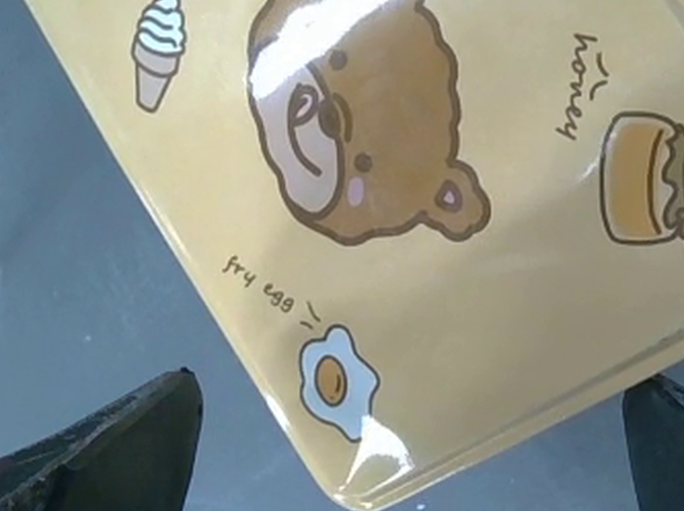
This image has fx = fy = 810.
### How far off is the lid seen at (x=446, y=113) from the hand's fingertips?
5.0 centimeters.

